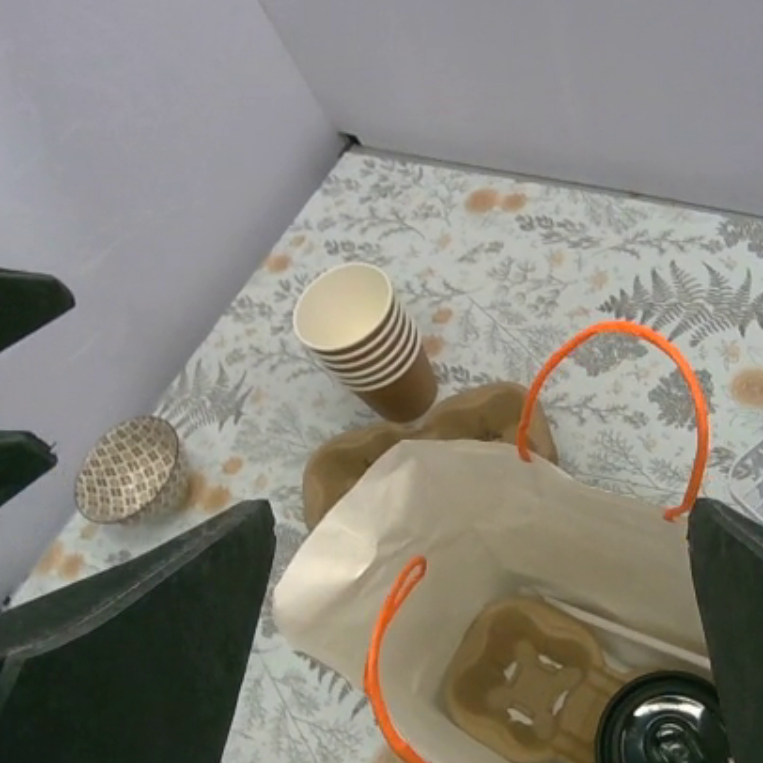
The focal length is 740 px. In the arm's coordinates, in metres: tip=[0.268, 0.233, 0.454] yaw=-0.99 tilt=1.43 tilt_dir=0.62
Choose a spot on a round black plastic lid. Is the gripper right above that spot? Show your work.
Round black plastic lid: pixel (662, 752)
Spot straight below the gripper: (656, 748)
Offset right in the image: about 0.003 m
Offset up in the image: about -0.002 m
Image right, in the arm's axes = (cos(yaw), sin(yaw)) = (cos(-0.99), sin(-0.99)) = (0.549, -0.836)
Image up, in the arm's axes = (-sin(yaw), cos(yaw)) = (0.836, 0.549)
Move = offset right * image right + offset up * image up = 0.003 * (0.549, -0.836) + (-0.002) * (0.836, 0.549) = (0.000, -0.004) m
New position = tip + move = (0.268, 0.233) + (0.000, -0.004) = (0.268, 0.229) m
Length of the move = sqrt(0.000^2 + (-0.004)^2) = 0.004 m
Lined up (within 0.02 m)? 0.004 < 0.02, so yes
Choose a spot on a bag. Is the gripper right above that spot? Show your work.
Bag: pixel (453, 527)
Spot straight below the gripper: (656, 748)
Offset right in the image: about -0.097 m
Offset up in the image: about 0.118 m
Image right, in the arm's axes = (cos(yaw), sin(yaw)) = (cos(-0.99), sin(-0.99)) = (0.549, -0.836)
Image up, in the arm's axes = (-sin(yaw), cos(yaw)) = (0.836, 0.549)
Move = offset right * image right + offset up * image up = -0.097 * (0.549, -0.836) + 0.118 * (0.836, 0.549) = (0.045, 0.146) m
New position = tip + move = (0.268, 0.233) + (0.045, 0.146) = (0.313, 0.379) m
Length of the move = sqrt(0.045^2 + 0.146^2) = 0.153 m
Lined up (within 0.02 m)? 0.153 >= 0.02, so no
